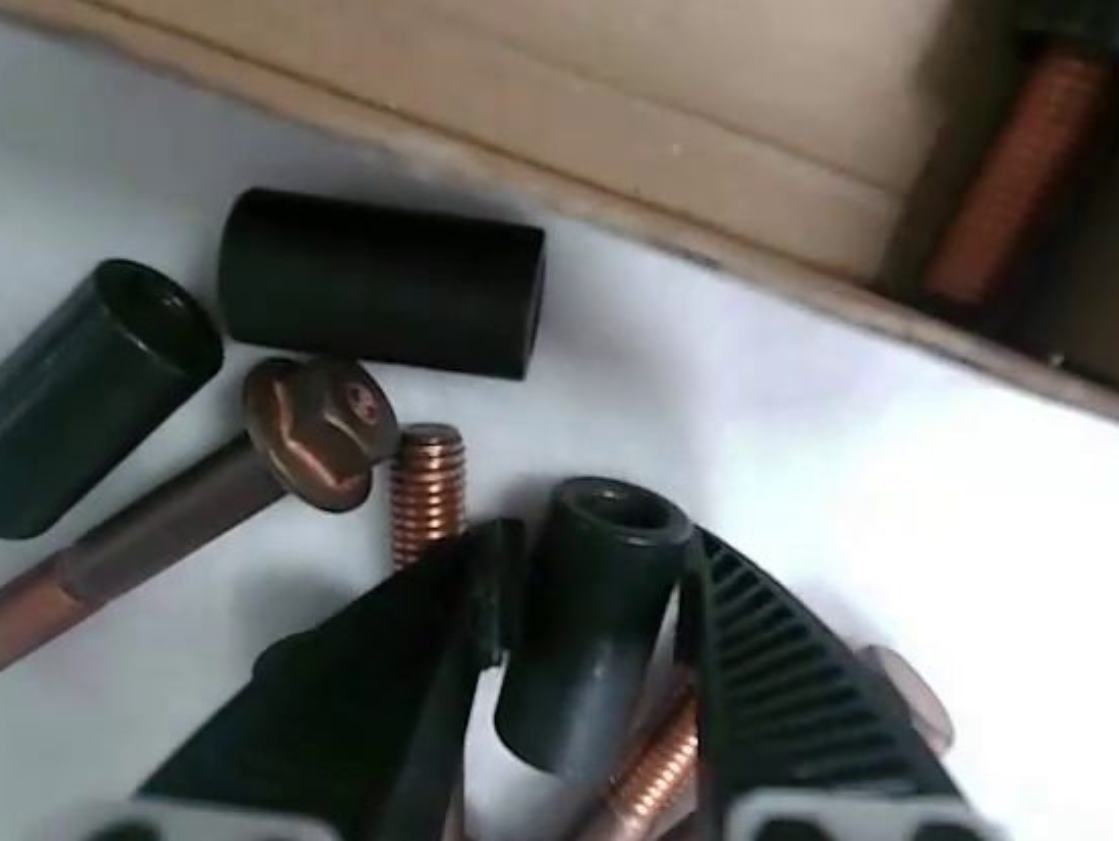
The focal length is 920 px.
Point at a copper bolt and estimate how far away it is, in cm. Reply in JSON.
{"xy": [216, 506], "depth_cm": 11.6}
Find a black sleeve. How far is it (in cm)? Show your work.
Pixel: (584, 646)
Edges: (536, 768), (636, 485)
Span in the image = √((636 − 536)² + (768 − 485)²) = 300 px
Actual span ≈ 3.9 cm
Distance = focal length × actual span / span in the image = 920 × 3.9 / 300 = 12.0 cm
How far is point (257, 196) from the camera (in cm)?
10.3
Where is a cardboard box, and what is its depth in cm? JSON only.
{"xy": [521, 37], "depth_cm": 10.5}
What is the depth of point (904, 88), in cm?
10.4
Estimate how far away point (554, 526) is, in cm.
11.6
